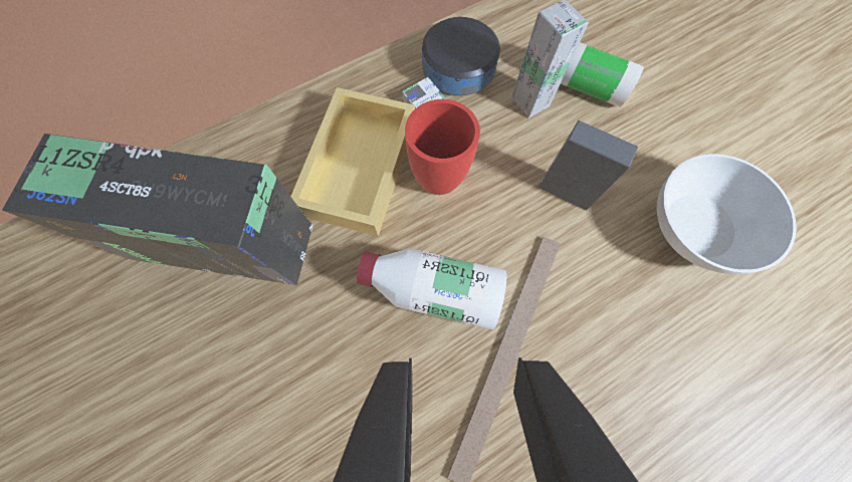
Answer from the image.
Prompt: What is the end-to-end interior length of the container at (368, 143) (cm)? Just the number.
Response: 12.2

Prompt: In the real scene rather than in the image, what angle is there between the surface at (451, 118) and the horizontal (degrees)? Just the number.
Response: 89

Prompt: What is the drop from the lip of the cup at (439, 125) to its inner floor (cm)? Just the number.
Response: 7.9

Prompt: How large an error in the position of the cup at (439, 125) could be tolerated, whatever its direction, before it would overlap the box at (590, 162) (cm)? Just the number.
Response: 7.2

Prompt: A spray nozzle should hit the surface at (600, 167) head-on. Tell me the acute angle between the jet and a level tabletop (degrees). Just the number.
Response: 0

